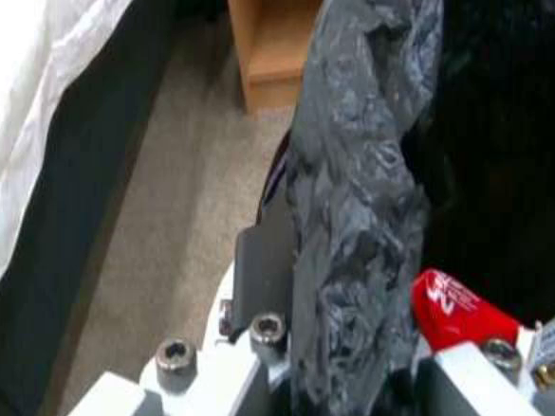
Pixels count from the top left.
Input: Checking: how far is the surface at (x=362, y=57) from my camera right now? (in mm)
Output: 102 mm
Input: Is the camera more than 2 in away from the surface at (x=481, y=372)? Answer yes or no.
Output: Yes
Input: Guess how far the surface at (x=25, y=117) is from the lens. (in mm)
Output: 355 mm
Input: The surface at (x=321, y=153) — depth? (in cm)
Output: 9.9 cm
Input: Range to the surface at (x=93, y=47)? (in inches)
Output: 19.1 in
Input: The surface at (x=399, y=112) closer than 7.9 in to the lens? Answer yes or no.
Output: Yes
